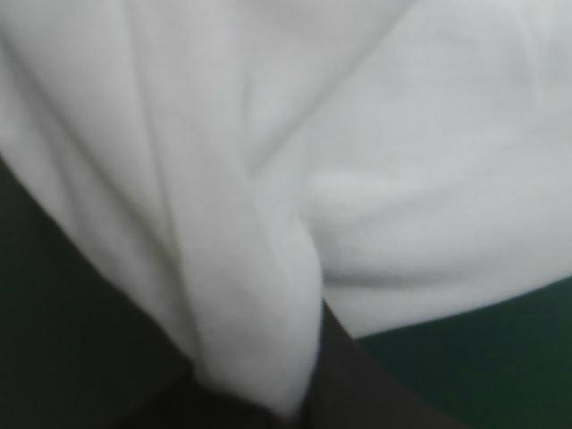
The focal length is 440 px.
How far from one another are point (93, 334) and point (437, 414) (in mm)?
87

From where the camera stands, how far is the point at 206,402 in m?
0.064

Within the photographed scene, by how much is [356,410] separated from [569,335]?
10.1cm

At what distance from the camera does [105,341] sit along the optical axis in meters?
0.115

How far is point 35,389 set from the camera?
119 mm

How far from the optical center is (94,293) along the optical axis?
109 millimetres

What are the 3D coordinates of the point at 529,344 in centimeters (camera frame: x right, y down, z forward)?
(7.2, 4.5, 13.1)

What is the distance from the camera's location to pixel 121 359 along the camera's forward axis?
0.387 feet

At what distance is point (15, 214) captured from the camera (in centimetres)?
9.9

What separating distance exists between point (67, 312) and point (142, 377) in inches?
1.07

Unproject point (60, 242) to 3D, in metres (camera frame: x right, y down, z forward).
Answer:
(-0.051, 0.012, 0.102)

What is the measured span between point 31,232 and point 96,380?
0.046m

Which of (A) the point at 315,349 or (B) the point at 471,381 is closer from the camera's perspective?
(A) the point at 315,349

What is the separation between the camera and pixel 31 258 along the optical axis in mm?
104

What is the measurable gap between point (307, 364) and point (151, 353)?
5.8cm

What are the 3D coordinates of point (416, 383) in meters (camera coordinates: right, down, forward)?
(0.040, 0.057, 0.132)

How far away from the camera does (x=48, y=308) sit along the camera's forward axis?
11.0 cm

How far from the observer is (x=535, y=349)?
0.431 feet
